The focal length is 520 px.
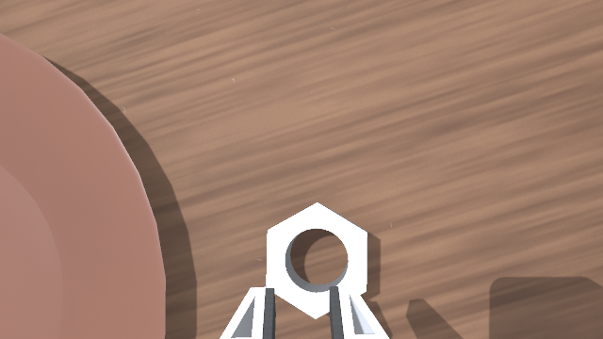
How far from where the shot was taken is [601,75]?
0.22 meters

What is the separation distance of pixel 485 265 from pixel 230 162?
4.54 inches

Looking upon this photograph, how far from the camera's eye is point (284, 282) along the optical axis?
201 mm

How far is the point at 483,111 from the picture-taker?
22.0 centimetres

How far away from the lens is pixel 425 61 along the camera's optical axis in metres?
0.22

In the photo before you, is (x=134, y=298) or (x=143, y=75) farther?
(x=143, y=75)

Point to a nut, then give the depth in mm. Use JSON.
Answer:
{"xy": [288, 276], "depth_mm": 201}

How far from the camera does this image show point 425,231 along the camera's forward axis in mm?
218

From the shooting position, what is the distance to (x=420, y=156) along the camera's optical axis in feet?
0.72

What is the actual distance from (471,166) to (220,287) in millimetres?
117

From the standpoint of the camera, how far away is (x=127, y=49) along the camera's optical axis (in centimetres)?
23.4

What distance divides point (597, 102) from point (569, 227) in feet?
0.17

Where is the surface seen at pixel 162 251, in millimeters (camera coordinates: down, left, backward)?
(36, 60, -227)

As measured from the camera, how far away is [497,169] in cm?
21.8

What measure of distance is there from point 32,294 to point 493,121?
8.26 inches

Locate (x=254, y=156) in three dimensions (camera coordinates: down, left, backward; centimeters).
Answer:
(-0.5, 2.0, -22.6)
